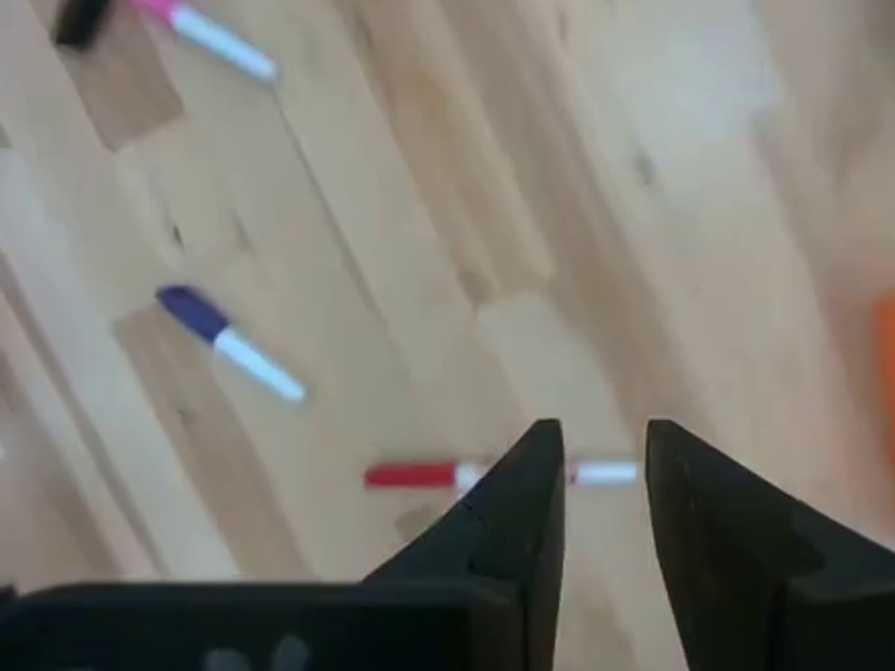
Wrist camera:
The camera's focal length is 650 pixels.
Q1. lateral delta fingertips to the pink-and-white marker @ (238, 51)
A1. Left by 15 cm.

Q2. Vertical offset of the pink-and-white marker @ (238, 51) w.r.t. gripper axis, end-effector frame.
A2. Up by 7 cm.

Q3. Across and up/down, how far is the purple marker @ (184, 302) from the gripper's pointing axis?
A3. Left by 19 cm, down by 5 cm.

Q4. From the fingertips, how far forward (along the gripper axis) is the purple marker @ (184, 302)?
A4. About 21 cm.

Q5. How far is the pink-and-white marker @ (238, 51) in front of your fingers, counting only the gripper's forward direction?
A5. About 23 cm.

